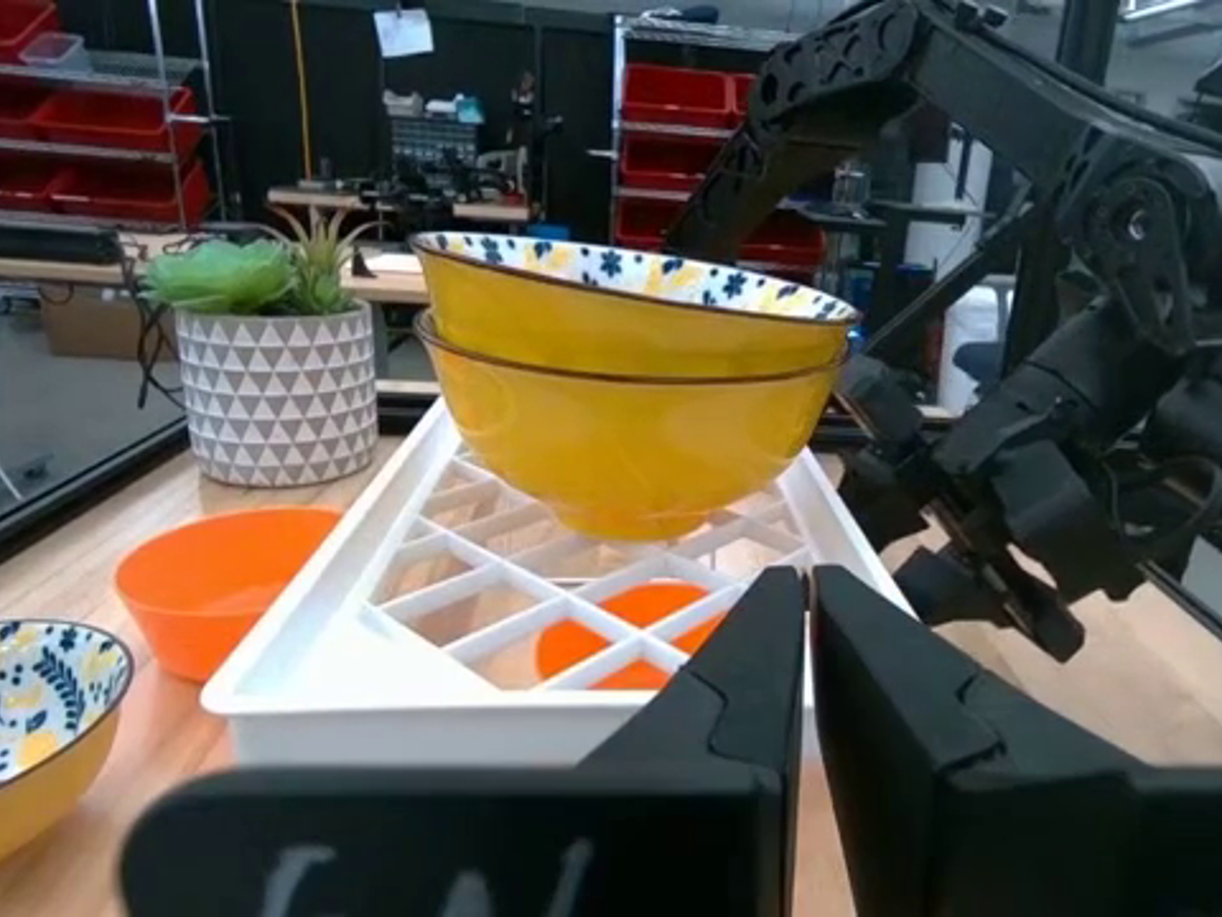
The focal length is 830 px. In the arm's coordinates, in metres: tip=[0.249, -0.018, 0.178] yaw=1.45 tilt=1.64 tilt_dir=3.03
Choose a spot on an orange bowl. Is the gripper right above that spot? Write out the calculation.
Orange bowl: pixel (210, 571)
Going straight down, the gripper lands: below the picture
Gap right in the picture: about -0.279 m
Gap up in the picture: about 0.299 m
Picture right, in the arm's axes = (cos(yaw), sin(yaw)) = (cos(1.45), sin(1.45)) = (0.121, 0.993)
Picture up, in the arm's axes = (-sin(yaw), cos(yaw)) = (-0.993, 0.121)
Move = gap right * picture right + gap up * picture up = -0.279 * (0.121, 0.993) + 0.299 * (-0.993, 0.121) = (-0.331, -0.241) m
Target = tip + move = (0.249, -0.018) + (-0.331, -0.241) = (-0.082, -0.259) m
Distance to move = sqrt((-0.331)^2 + (-0.241)^2) = 0.409 m
Lined up (within 0.02 m)? 0.409 >= 0.02, so no
